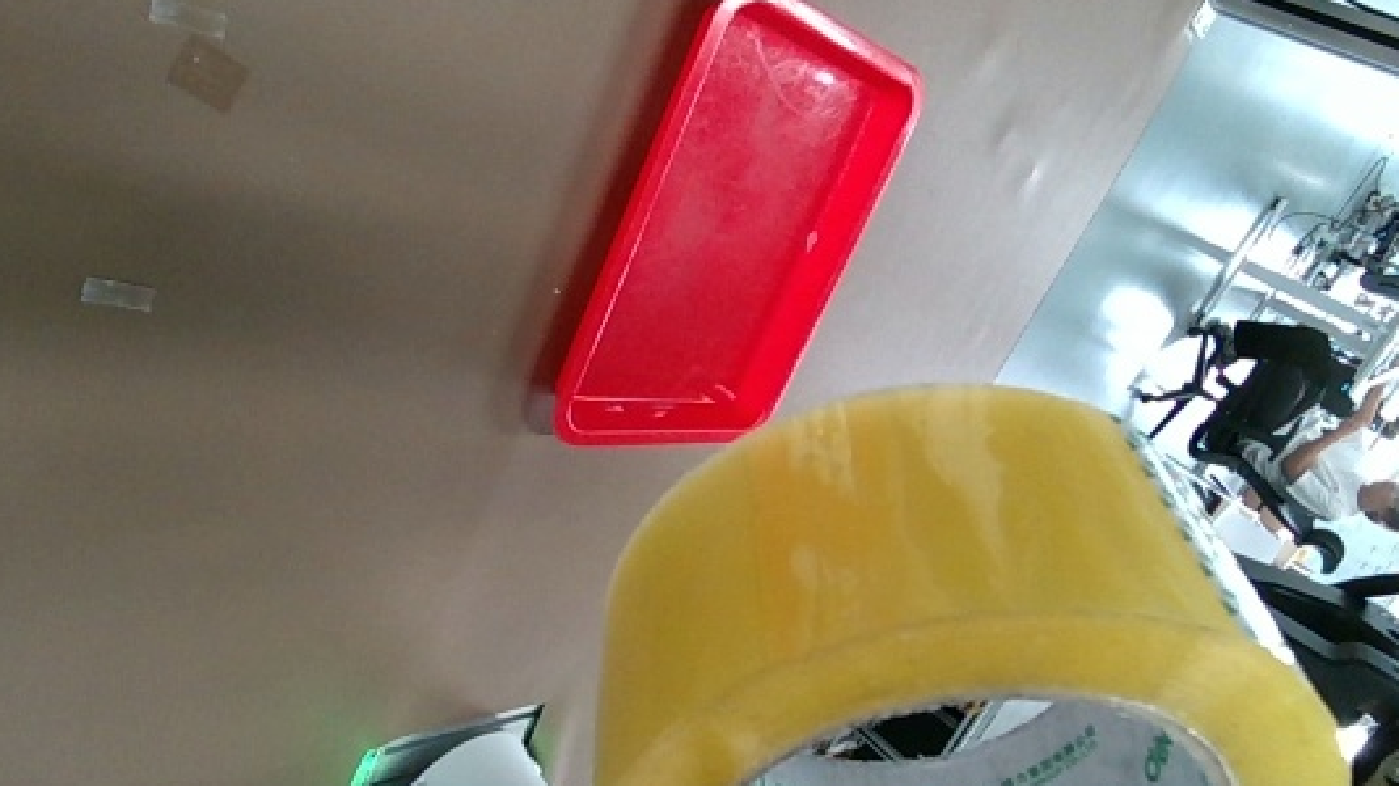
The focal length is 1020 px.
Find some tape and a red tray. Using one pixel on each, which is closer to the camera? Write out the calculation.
Tape: at (920, 548), depth ≈ 11.9 cm
Red tray: at (787, 124), depth ≈ 76.8 cm
Compare the depths: 11.9 < 76.8
Answer: tape
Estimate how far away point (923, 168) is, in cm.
95.7
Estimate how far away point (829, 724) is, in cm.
12.1
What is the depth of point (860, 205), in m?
0.861
